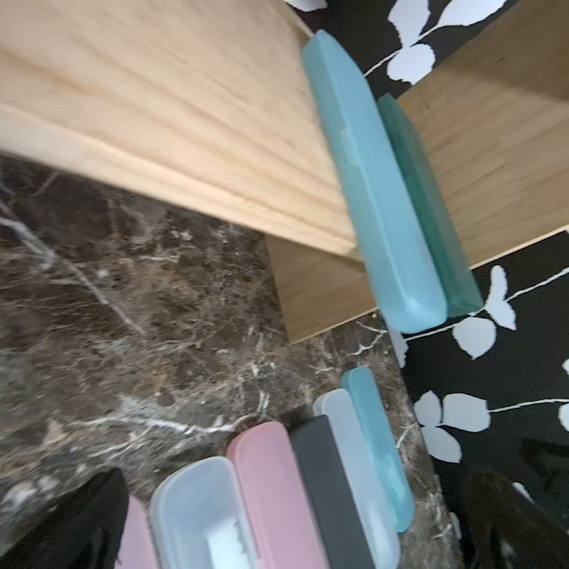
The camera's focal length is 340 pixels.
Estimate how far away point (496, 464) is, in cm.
66.5
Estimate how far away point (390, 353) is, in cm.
68.2
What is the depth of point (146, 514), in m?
0.263
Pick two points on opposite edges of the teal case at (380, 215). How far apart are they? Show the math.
True size ~ 19.8 cm
Endpoints: (316, 33), (421, 330)
Apparent size = sqrt((421 - 316)**2 + (330 - 33)**2) = 315 px
